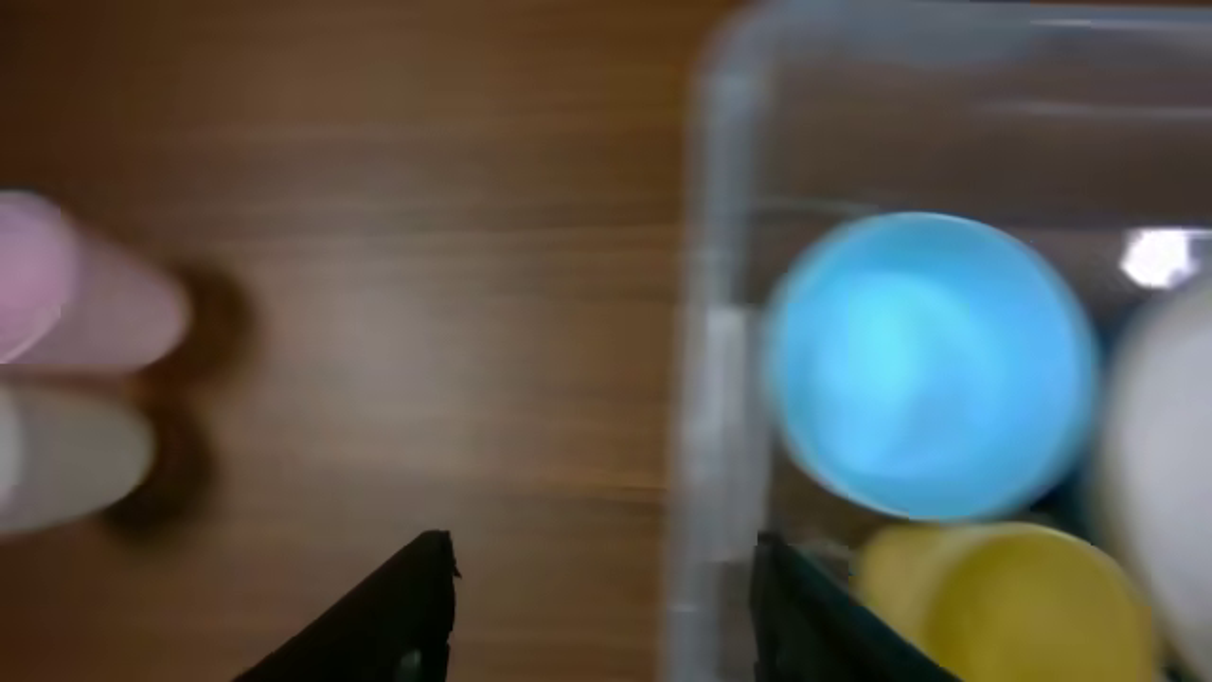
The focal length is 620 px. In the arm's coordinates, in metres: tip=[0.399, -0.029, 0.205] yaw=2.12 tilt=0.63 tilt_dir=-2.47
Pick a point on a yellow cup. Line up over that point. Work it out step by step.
Yellow cup: at (1015, 605)
Where the gripper would land: (640, 481)
Gap right in the picture ≈ 0.122 m
Gap up in the picture ≈ -0.031 m
Picture right, in the arm's axes = (cos(yaw), sin(yaw)) = (cos(2.12), sin(2.12)) = (-0.522, 0.853)
Picture up, in the arm's axes = (-sin(yaw), cos(yaw)) = (-0.853, -0.522)
Move = gap right × picture right + gap up × picture up = 0.122 × (-0.522, 0.853) + (-0.031) × (-0.853, -0.522) = (-0.037, 0.120) m
Target = tip + move = (0.399, -0.029) + (-0.037, 0.120) = (0.362, 0.091) m
Distance to move = √((-0.037)² + 0.120²) = 0.126 m
Lined up before moving (within 0.02 m)? 0.126 ≥ 0.02, so no
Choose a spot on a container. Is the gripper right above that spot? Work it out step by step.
Container: at (1012, 114)
Where the gripper would land: (640, 481)
Gap right in the picture ≈ 0.147 m
Gap up in the picture ≈ 0.147 m
Picture right, in the arm's axes = (cos(yaw), sin(yaw)) = (cos(2.12), sin(2.12)) = (-0.522, 0.853)
Picture up, in the arm's axes = (-sin(yaw), cos(yaw)) = (-0.853, -0.522)
Move = gap right × picture right + gap up × picture up = 0.147 × (-0.522, 0.853) + 0.147 × (-0.853, -0.522) = (-0.202, 0.049) m
Target = tip + move = (0.399, -0.029) + (-0.202, 0.049) = (0.197, 0.020) m
Distance to move = √((-0.202)² + 0.049²) = 0.208 m
Lined up (within 0.02 m)? 0.208 ≥ 0.02, so no
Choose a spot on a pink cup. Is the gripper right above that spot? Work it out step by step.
Pink cup: at (95, 311)
Where the gripper would land: (640, 481)
Gap right in the picture ≈ -0.258 m
Gap up in the picture ≈ 0.077 m
Picture right, in the arm's axes = (cos(yaw), sin(yaw)) = (cos(2.12), sin(2.12)) = (-0.522, 0.853)
Picture up, in the arm's axes = (-sin(yaw), cos(yaw)) = (-0.853, -0.522)
Move = gap right × picture right + gap up × picture up = -0.258 × (-0.522, 0.853) + 0.077 × (-0.853, -0.522) = (0.069, -0.260) m
Target = tip + move = (0.399, -0.029) + (0.069, -0.260) = (0.468, -0.289) m
Distance to move = √(0.069² + (-0.260)²) = 0.269 m
Lined up (within 0.02 m)? 0.269 ≥ 0.02, so no
